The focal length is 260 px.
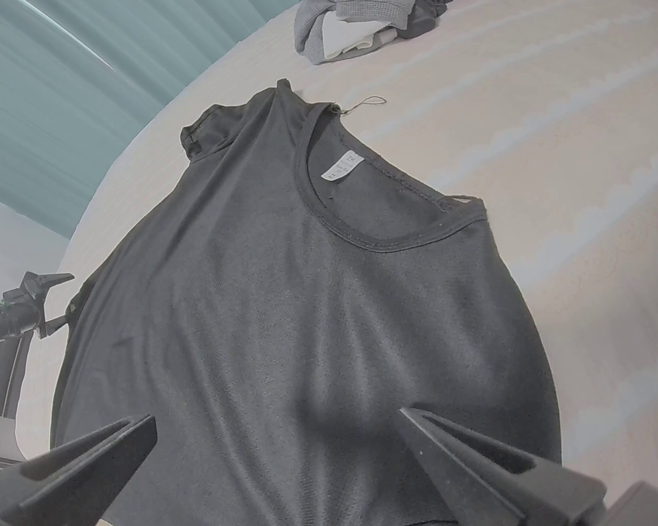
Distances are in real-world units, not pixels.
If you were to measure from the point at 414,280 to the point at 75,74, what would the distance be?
1.935 m

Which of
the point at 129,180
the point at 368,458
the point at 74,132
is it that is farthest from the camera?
the point at 74,132

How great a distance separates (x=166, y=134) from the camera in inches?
23.81

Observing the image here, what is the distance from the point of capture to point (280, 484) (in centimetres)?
11.0

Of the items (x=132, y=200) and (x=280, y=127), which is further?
(x=132, y=200)

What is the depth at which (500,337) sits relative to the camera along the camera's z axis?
110mm

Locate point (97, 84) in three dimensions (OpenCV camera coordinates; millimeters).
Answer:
(-1242, -1085, 967)

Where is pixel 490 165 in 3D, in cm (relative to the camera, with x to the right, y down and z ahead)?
(10.3, -6.1, 15.3)

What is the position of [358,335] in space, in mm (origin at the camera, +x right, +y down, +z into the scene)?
(16, 37, 137)

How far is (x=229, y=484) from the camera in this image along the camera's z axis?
0.387ft

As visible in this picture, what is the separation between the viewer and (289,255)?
18.2 cm

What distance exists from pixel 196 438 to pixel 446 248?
19.8 cm

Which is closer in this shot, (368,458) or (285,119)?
(368,458)

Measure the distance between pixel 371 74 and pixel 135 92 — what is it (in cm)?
162.1

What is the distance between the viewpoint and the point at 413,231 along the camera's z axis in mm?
152

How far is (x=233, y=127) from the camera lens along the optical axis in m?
0.336

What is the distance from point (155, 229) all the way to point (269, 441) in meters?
0.314

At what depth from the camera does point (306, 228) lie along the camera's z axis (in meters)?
0.187

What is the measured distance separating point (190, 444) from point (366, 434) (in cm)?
12.7

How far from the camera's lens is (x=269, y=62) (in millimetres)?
458

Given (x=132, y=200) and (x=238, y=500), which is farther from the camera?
(x=132, y=200)

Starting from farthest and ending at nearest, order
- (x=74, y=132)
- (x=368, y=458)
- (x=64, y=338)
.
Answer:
(x=74, y=132) → (x=64, y=338) → (x=368, y=458)

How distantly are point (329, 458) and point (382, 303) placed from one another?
3.27 inches
